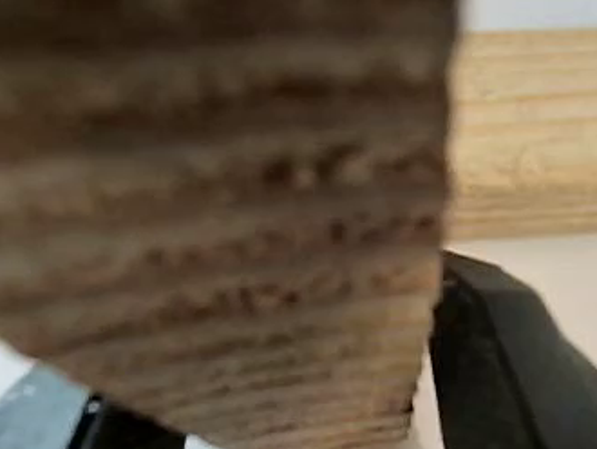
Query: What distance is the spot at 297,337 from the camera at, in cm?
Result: about 6.1cm
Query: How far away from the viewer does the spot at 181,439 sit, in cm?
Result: about 7.6cm
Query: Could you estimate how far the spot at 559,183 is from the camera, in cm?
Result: about 10.8cm
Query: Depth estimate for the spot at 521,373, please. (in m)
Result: about 0.058m
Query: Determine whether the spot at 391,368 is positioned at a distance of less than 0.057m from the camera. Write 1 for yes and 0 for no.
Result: 0
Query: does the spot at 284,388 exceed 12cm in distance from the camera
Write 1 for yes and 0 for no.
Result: 0
